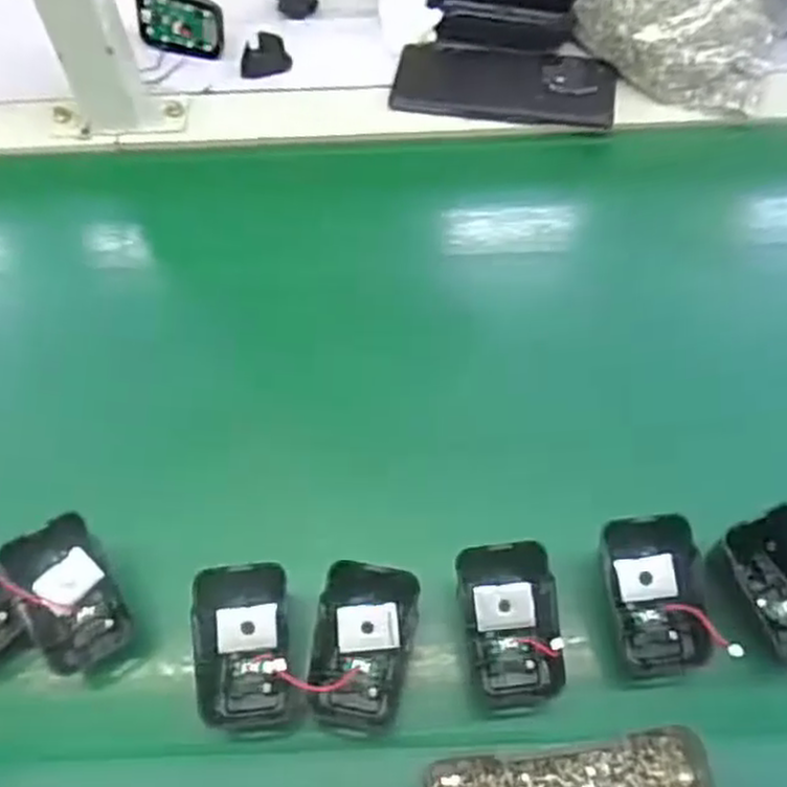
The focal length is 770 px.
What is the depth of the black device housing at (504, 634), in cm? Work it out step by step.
Edge pixels: (501, 543), (525, 706)
Actual size parallel to the image plane ≈ 7.8 cm
Apparent size = sqrt((525 - 501)^2 + (706 - 543)^2) = 165 px
Depth = focal length * actual size / apparent size = 770 * 7.8 / 165 = 36.4 cm
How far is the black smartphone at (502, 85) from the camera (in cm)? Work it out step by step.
Edge pixels: (394, 76), (615, 97)
Actual size parallel to the image plane ≈ 16.4 cm
Apparent size = sqrt((615 - 394)^2 + (97 - 76)^2) = 222 px
Depth = focal length * actual size / apparent size = 770 * 16.4 / 222 = 56.9 cm
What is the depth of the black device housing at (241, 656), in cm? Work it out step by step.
Edge pixels: (234, 565), (244, 730)
Actual size parallel to the image plane ≈ 7.7 cm
Apparent size = sqrt((244 - 234)^2 + (730 - 565)^2) = 165 px
Depth = focal length * actual size / apparent size = 770 * 7.7 / 165 = 35.9 cm
